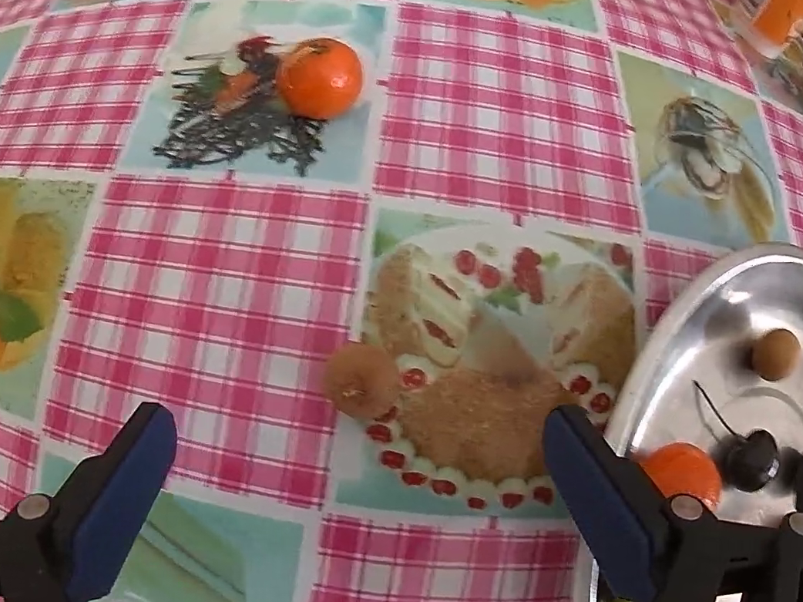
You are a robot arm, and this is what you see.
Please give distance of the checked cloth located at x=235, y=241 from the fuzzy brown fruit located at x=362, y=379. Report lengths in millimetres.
It comes to 79 mm.
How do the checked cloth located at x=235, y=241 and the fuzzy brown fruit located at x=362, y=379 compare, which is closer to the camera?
I'd say the fuzzy brown fruit.
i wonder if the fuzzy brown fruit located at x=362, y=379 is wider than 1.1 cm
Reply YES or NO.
YES
